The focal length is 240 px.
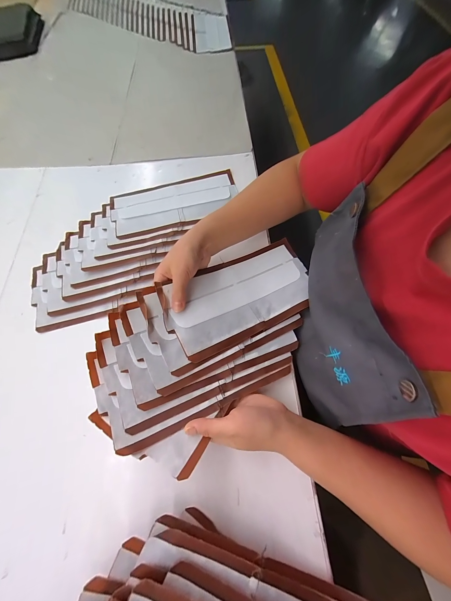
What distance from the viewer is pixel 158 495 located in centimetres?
27.4

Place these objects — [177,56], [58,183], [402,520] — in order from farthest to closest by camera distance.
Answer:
[177,56], [58,183], [402,520]

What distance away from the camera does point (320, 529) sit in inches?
10.32

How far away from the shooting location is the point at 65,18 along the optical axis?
31.26 inches

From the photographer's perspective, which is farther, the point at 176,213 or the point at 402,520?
the point at 176,213

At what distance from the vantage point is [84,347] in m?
0.361

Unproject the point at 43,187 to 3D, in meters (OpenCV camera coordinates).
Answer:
(-0.384, -0.239, 0.499)

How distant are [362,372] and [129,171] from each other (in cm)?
56.1

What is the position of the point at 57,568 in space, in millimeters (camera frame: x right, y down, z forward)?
(-178, 284, 251)

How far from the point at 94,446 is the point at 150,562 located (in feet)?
0.461

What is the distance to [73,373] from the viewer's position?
349 millimetres

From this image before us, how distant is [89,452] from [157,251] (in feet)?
0.994

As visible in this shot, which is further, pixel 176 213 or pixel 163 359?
pixel 176 213

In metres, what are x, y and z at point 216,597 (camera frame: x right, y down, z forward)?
(-0.008, 0.264, 0.210)

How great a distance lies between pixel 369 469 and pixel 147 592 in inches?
8.97

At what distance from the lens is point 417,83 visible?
0.188 meters

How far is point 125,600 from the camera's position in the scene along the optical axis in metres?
0.200

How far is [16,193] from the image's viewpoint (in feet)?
1.601

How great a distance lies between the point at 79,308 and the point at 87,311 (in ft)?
0.050

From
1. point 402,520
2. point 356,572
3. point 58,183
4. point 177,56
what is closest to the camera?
point 402,520

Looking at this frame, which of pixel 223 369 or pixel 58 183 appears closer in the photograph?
pixel 223 369

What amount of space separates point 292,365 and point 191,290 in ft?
0.586

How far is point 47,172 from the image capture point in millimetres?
509
